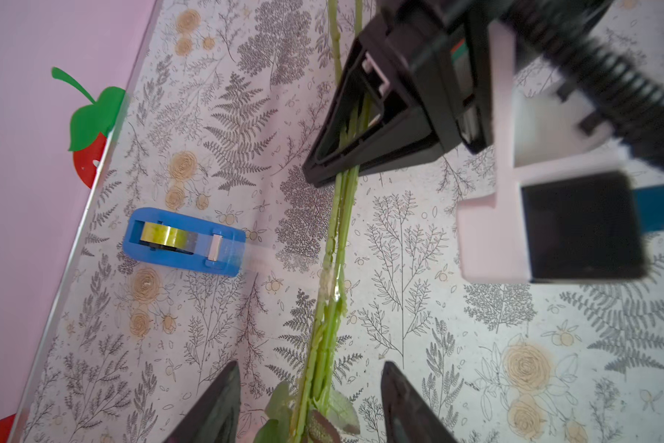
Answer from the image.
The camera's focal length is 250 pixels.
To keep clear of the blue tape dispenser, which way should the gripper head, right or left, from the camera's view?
right
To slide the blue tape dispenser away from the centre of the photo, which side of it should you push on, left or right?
right
